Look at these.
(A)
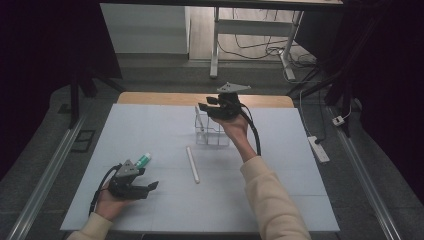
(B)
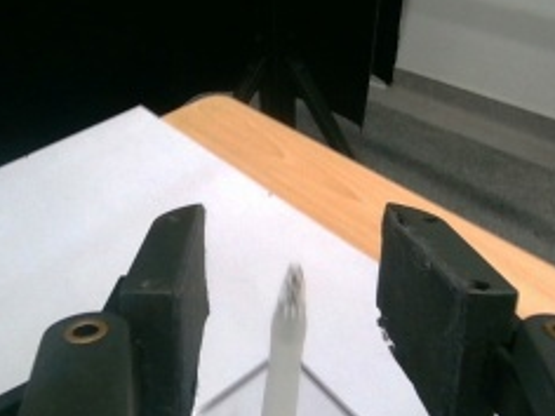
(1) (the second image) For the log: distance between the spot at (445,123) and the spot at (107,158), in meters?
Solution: 1.36 m.
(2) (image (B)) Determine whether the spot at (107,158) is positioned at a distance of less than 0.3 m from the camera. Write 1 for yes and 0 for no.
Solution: 0
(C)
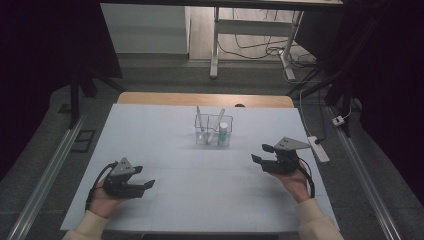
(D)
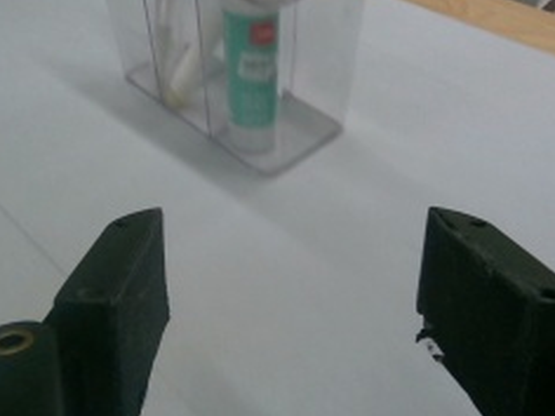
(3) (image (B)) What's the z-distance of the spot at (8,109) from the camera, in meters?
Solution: 0.86 m.
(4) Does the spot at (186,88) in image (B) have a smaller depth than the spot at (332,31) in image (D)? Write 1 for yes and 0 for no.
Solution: 0
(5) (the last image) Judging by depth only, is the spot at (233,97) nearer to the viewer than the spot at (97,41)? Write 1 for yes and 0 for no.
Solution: 1
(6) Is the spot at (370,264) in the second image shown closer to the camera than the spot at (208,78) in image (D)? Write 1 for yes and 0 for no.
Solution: 0
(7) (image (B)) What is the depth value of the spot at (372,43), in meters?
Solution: 1.28 m.
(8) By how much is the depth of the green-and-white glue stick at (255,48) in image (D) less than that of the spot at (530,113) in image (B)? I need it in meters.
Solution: 1.30 m.
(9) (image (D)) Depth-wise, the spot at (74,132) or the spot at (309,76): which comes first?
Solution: The spot at (309,76).
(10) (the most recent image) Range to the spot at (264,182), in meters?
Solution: 0.24 m.
